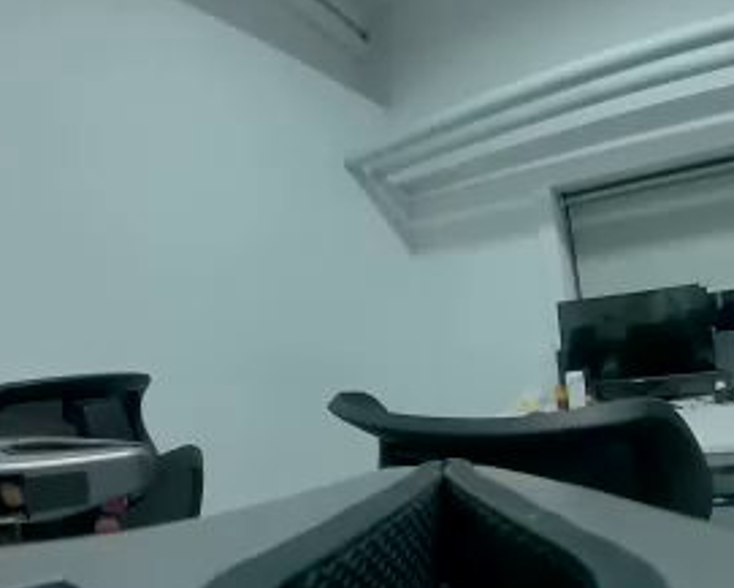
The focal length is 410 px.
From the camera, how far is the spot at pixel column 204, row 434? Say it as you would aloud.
five feet
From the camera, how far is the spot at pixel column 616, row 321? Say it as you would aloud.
five feet
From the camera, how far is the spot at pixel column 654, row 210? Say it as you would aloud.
five feet
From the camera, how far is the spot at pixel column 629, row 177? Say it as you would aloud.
six feet
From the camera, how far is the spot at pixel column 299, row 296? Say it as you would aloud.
six feet
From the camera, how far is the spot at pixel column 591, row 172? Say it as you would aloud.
six feet
